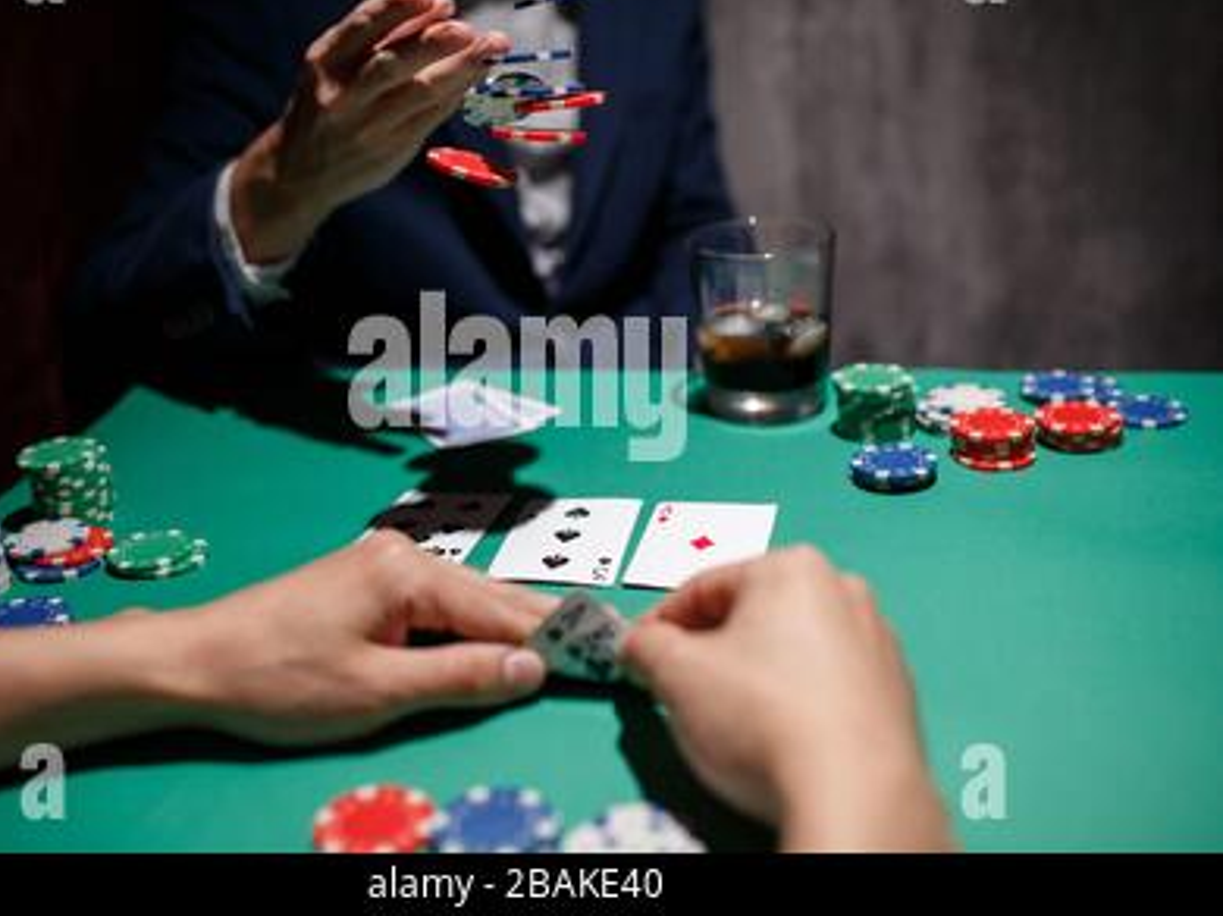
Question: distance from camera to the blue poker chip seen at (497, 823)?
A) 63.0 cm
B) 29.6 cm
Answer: A

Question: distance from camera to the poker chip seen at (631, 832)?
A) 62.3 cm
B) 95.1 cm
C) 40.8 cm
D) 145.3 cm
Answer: A

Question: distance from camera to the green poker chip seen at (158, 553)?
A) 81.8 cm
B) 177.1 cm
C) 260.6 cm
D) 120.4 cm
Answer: A

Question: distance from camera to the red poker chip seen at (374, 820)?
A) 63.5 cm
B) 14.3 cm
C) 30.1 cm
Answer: A

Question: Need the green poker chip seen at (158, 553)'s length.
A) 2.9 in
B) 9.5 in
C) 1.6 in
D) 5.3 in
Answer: C

